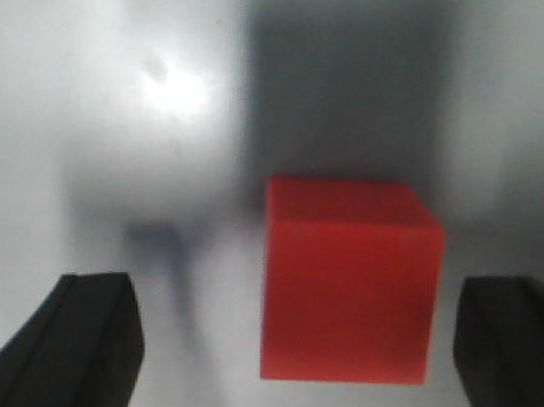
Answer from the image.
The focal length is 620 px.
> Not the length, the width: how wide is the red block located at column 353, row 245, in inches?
1.3
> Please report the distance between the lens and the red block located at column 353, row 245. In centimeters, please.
12.1
